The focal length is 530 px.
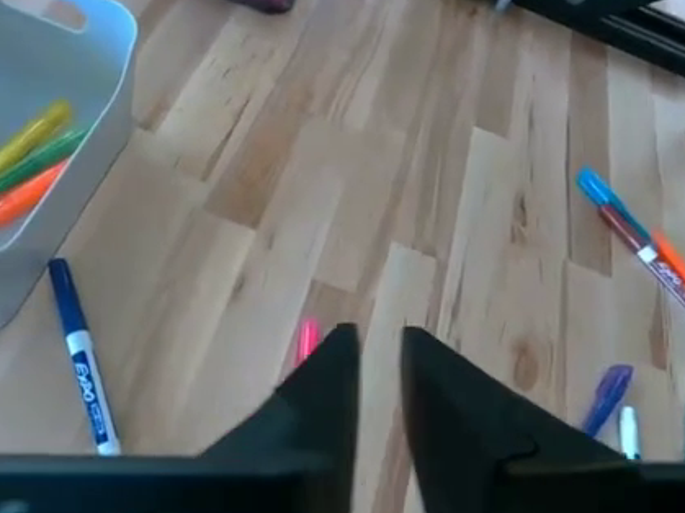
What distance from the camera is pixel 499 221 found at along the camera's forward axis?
0.407 metres

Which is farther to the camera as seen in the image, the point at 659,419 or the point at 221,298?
the point at 659,419

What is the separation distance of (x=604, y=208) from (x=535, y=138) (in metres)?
0.084

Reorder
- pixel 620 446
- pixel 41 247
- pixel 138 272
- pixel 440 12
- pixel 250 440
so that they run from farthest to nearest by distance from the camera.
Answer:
pixel 440 12
pixel 620 446
pixel 138 272
pixel 41 247
pixel 250 440

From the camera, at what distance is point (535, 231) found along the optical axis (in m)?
0.411

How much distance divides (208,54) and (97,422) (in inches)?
11.18

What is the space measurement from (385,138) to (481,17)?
8.57 inches

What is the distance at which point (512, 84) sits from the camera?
49.3cm

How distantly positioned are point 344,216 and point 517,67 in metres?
0.266

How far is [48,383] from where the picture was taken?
27.0 centimetres

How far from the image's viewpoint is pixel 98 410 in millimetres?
260

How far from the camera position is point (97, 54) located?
0.325 metres

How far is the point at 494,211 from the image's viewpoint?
41.0cm

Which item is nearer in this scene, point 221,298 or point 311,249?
point 221,298

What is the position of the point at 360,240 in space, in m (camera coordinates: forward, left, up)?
(0.364, -0.012, 0.011)

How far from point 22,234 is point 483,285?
282 millimetres

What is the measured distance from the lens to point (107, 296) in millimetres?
300

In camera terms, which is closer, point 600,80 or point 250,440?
point 250,440

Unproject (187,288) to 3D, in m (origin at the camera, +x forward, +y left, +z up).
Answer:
(0.315, 0.093, -0.019)

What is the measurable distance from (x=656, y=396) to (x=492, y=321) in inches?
5.04

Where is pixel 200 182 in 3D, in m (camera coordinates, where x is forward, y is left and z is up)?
(0.353, 0.095, 0.049)

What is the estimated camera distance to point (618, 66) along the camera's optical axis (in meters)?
0.558

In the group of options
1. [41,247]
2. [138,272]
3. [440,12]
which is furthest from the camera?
[440,12]
